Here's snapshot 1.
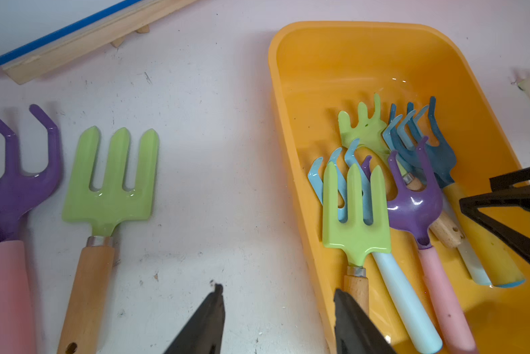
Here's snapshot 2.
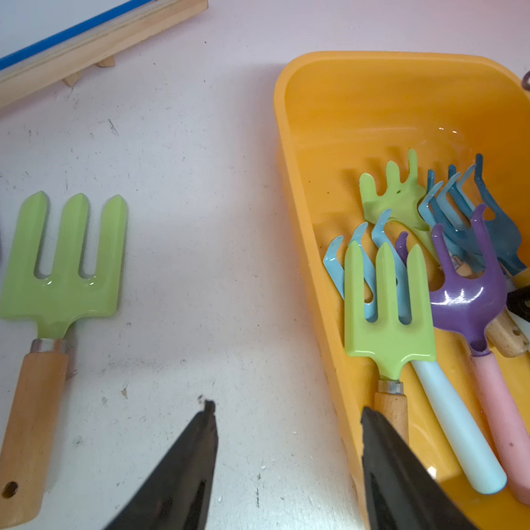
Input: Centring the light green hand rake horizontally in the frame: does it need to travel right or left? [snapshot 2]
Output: Right.
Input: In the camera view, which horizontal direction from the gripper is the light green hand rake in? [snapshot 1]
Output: Left.
